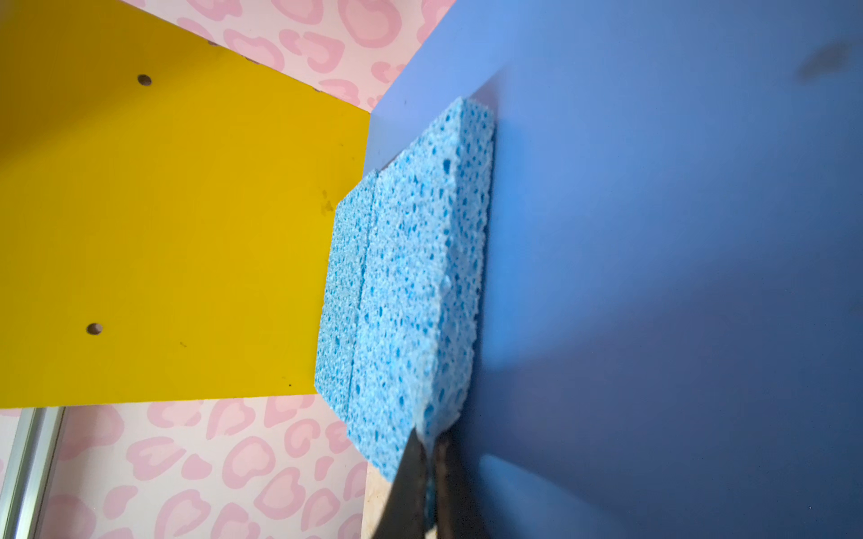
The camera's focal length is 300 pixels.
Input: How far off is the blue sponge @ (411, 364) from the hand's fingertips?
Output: 2.3 cm
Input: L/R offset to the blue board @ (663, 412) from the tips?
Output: Right: 4.1 cm
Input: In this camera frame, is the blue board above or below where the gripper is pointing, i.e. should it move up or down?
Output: Up
